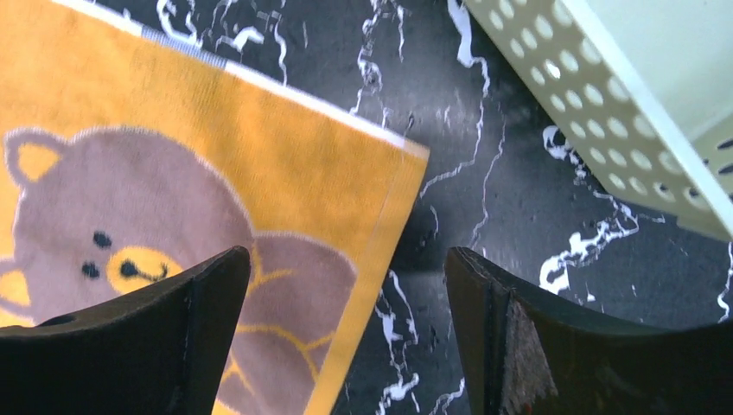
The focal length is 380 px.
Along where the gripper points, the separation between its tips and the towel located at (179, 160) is 6.7 cm.
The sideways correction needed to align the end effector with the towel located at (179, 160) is 9.0 cm to the left.
